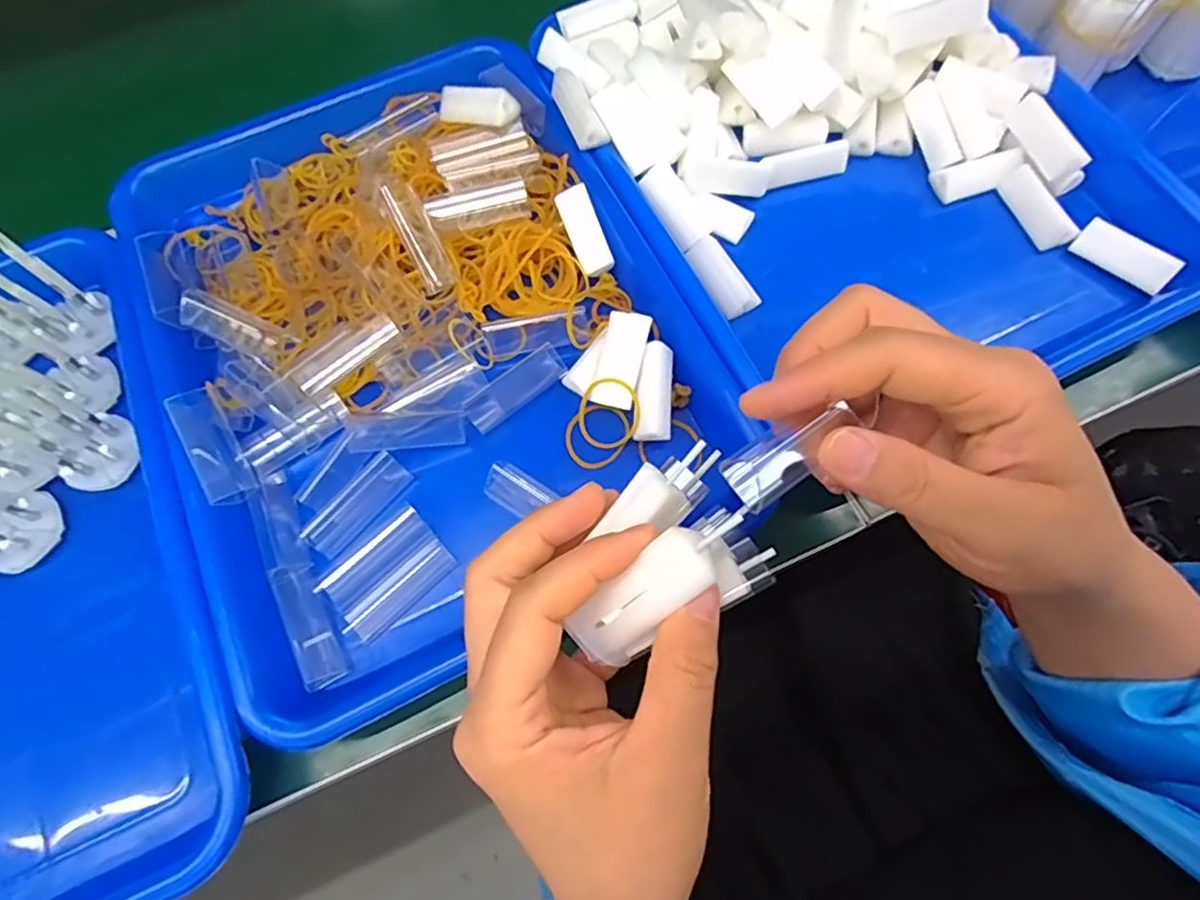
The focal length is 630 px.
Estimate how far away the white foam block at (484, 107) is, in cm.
33.8
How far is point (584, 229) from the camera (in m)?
0.326
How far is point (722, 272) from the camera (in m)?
0.324
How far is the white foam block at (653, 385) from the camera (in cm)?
30.0
